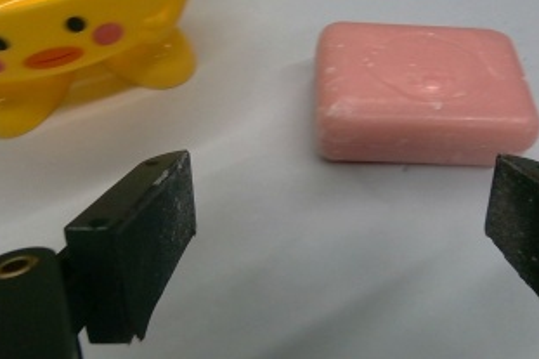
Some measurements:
Planning a pinch grasp on the pink soap bar @ (423, 101): how wide is it, in inches? Digits only.
Answer:
2.1
How far is the pink soap bar @ (423, 101) from me, looking through this camera, in inches? Digits only.
Answer:
5.0
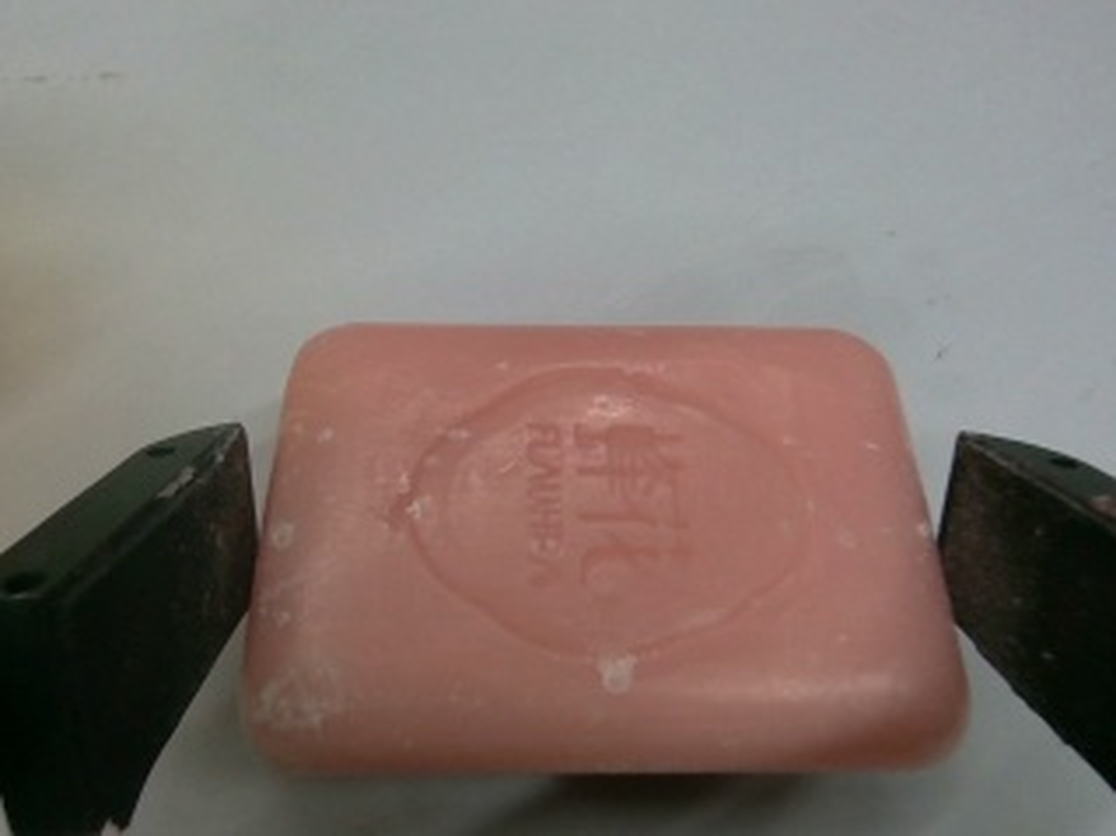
How far is the pink soap bar @ (596, 578) from me, looking through this camera, in inches? Digits only.
Answer:
2.9
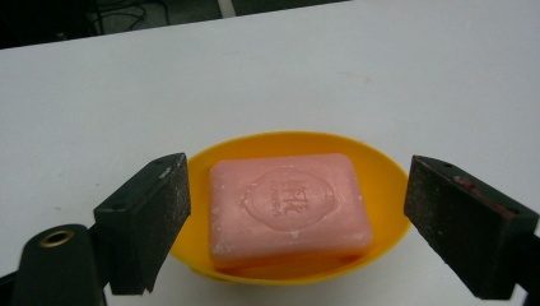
How far is the pink soap @ (289, 218) from me, looking through this camera, in inches? Digits only.
Answer:
5.0
